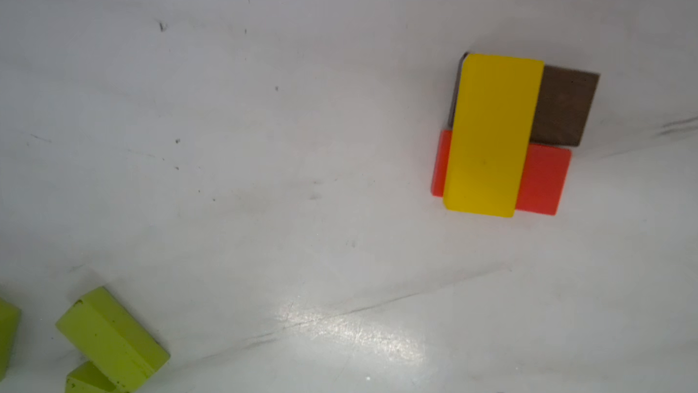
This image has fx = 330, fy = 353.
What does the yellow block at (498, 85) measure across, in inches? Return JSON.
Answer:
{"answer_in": 1.3}
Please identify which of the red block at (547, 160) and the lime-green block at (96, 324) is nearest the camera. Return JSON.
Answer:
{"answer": "red block"}
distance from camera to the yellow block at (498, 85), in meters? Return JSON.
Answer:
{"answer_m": 0.132}
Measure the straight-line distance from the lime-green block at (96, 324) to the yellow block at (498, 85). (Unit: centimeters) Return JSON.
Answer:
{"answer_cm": 25.1}
